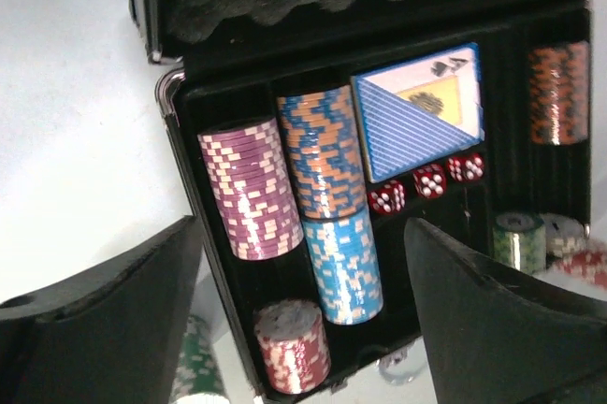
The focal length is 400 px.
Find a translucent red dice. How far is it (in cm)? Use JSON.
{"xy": [428, 175], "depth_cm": 26.1}
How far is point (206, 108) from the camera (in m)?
0.202
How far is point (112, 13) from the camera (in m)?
0.194
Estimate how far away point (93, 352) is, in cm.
7.3
